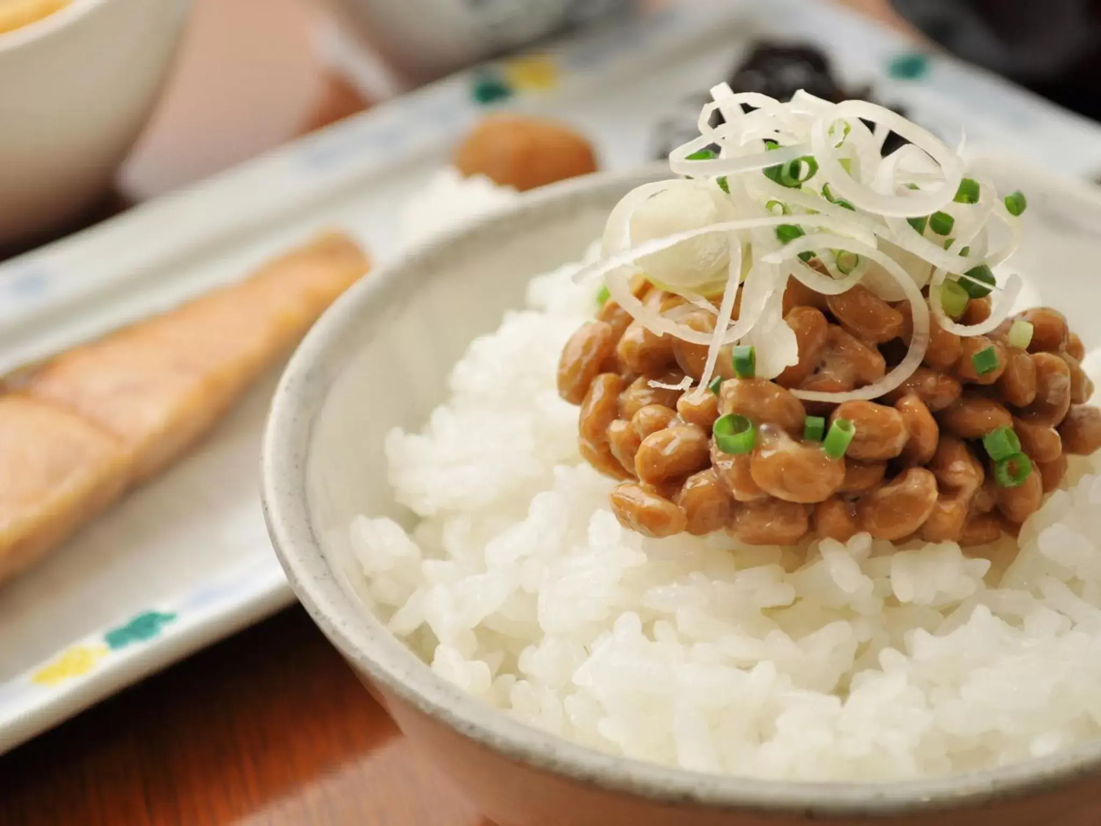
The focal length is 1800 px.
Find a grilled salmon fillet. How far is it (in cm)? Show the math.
Location: (195, 354)
Edges: (83, 417), (363, 258)
Apparent span = sqrt((363 - 83)^2 + (417 - 258)^2) = 322 px
Actual span ≈ 5.8 cm
Distance = focal length * actual span / apparent span = 1800 * 5.8 / 322 = 32.4 cm
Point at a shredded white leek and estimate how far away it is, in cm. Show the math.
Location: (814, 219)
Edges: (606, 233), (1019, 219)
Apparent span = sqrt((1019 - 606)^2 + (233 - 219)^2) = 413 px
Actual span ≈ 5.4 cm
Distance = focal length * actual span / apparent span = 1800 * 5.4 / 413 = 23.5 cm
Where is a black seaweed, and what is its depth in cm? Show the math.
Location: (772, 83)
Edges: (657, 125), (900, 107)
Apparent span = sqrt((900 - 657)^2 + (125 - 107)^2) = 244 px
Actual span ≈ 5.0 cm
Distance = focal length * actual span / apparent span = 1800 * 5.0 / 244 = 36.9 cm
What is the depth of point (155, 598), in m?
0.285
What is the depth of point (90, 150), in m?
0.373
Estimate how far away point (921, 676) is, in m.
0.230
